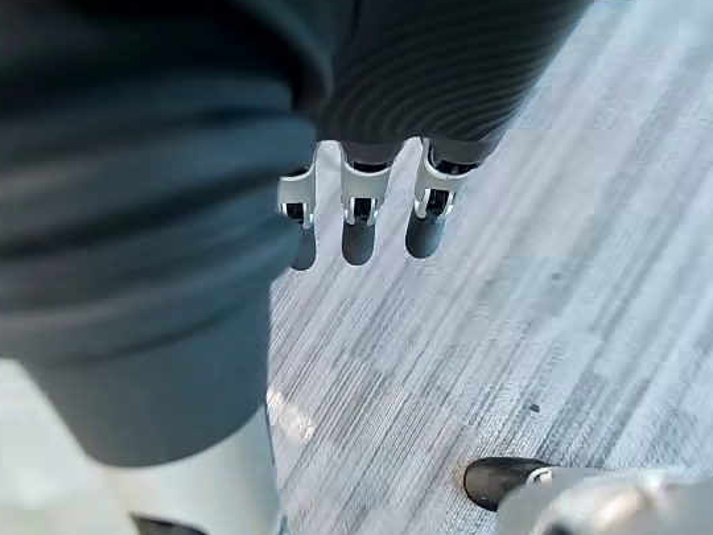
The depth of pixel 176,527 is 2.5 in.
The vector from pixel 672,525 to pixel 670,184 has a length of 21.5 in.
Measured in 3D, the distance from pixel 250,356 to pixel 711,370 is 24.8 in.
